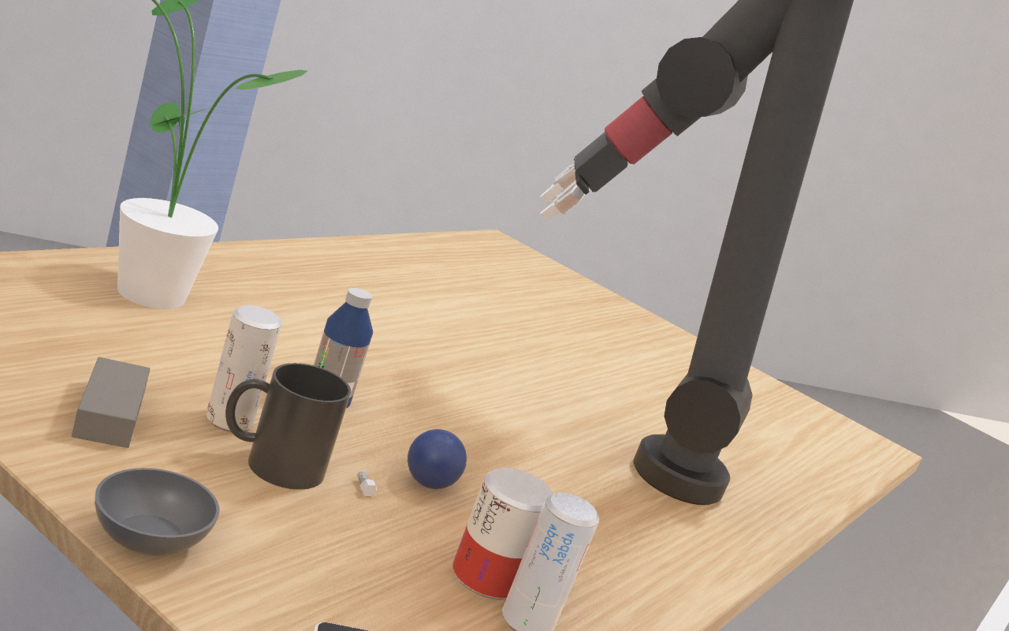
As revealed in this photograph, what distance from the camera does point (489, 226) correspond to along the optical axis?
13.066 ft

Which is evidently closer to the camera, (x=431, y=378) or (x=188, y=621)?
(x=188, y=621)

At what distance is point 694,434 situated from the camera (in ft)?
4.555

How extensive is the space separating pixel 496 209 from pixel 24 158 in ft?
5.182

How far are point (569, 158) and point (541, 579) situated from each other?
10.112 ft

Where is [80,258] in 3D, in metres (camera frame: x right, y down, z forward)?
(-0.581, -0.078, 1.491)

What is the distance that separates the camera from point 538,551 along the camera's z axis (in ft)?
3.280

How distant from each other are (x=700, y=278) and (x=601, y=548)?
3.241 m

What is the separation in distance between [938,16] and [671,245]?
1.350 meters

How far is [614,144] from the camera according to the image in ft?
4.554

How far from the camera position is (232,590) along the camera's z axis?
3.107 ft

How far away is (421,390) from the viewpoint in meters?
1.460

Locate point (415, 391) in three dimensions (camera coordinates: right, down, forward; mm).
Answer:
(-118, 101, 1450)

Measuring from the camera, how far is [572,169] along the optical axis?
1.461 metres

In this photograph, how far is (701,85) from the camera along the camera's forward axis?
4.357 feet

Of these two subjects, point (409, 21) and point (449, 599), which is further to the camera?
point (409, 21)

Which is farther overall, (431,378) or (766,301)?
(431,378)

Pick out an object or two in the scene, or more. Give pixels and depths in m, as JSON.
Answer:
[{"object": "box", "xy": [111, 402], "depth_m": 1.103}, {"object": "mug", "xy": [293, 424], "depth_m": 1.101}]
